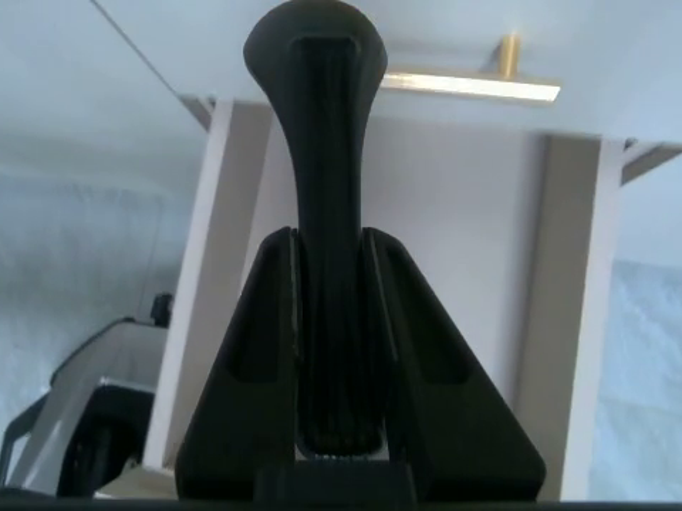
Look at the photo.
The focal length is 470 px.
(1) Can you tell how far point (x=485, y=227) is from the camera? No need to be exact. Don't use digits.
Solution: fifty-two centimetres
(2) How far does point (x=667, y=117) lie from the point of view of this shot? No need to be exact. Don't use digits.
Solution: thirty-six centimetres
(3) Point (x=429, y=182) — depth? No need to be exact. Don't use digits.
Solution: fifty-three centimetres
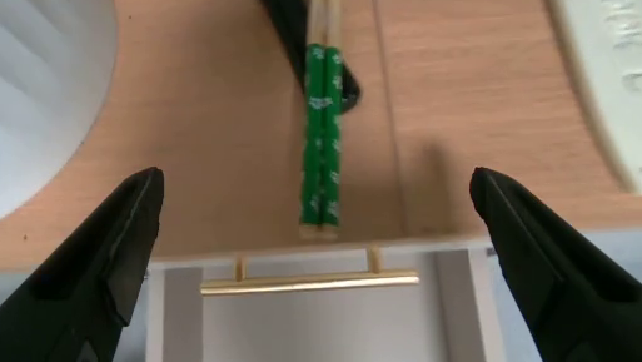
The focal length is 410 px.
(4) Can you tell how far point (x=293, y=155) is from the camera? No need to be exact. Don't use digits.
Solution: eighteen centimetres
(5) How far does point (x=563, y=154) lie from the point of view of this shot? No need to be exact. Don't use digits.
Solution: eighteen centimetres
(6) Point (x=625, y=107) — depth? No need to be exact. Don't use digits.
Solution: eighteen centimetres
